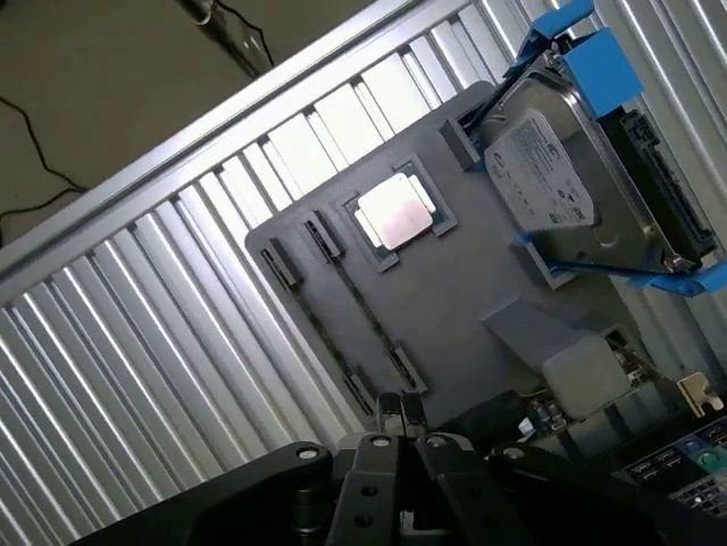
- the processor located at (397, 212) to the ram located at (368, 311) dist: 7 cm
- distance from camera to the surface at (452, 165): 31 cm
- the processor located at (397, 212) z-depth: 30 cm
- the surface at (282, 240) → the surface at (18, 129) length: 126 cm
